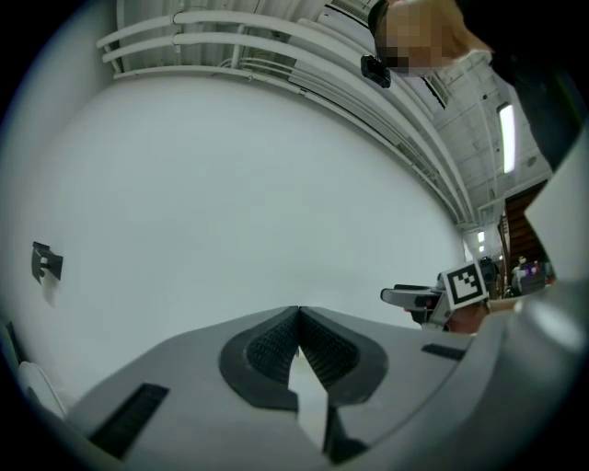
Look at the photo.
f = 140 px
Prompt: What depth does the camera see point (221, 203) at?
Response: Roughly 43.5 centimeters.

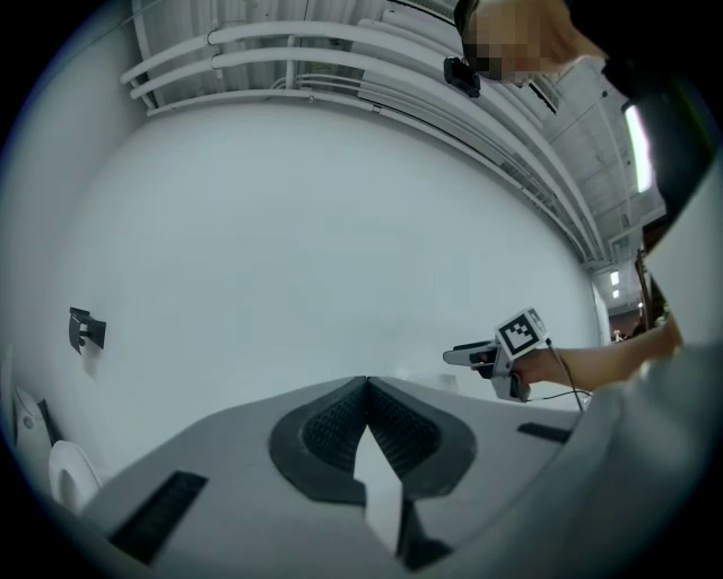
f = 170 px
Prompt: What depth does the camera see point (393, 181) at?
Response: Roughly 66.9 centimeters.

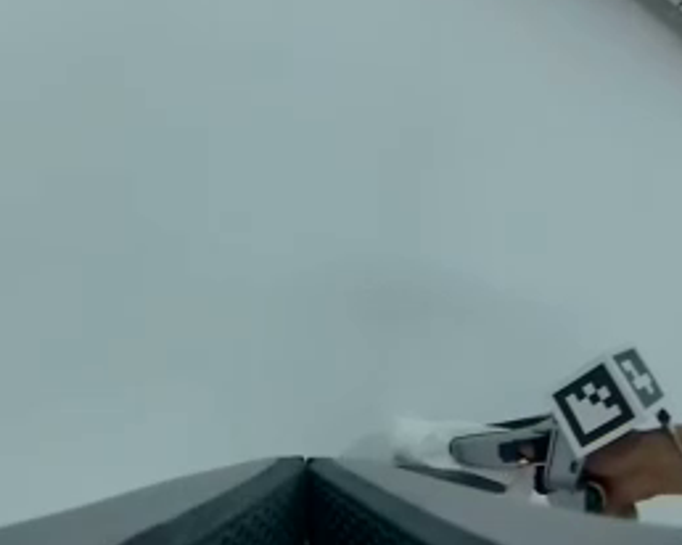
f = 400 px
Prompt: What depth does the camera see point (302, 80) at?
Response: Roughly 52.5 centimeters.

